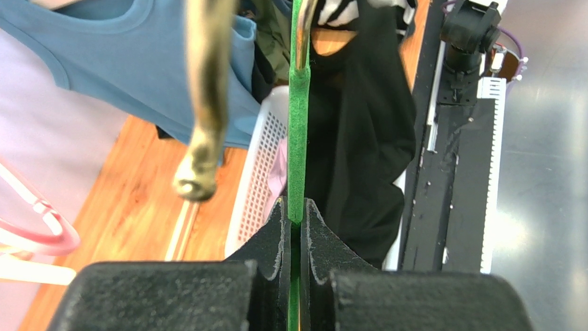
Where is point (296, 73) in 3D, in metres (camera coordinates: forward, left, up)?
(0.095, -0.001, 0.029)

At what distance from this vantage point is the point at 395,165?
450mm

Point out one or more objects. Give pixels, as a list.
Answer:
- green hanger (299, 138)

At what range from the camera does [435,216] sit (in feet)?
1.722

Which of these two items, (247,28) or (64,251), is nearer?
(64,251)

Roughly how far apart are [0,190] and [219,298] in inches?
31.56

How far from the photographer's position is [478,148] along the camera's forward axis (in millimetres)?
547

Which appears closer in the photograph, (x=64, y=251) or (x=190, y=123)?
(x=64, y=251)

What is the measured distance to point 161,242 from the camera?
65.2 centimetres

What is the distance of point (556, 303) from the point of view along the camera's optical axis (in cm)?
83.1

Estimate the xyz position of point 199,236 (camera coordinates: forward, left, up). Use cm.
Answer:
(63.4, 19.5, -14.7)

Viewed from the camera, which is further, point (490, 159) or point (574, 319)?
point (574, 319)

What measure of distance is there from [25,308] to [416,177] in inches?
34.51

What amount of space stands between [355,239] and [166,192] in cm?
46.8

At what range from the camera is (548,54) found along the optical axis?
3.607 feet

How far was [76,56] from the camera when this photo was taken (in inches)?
17.60

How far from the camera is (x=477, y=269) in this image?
1.557ft

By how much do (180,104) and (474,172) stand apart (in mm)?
535
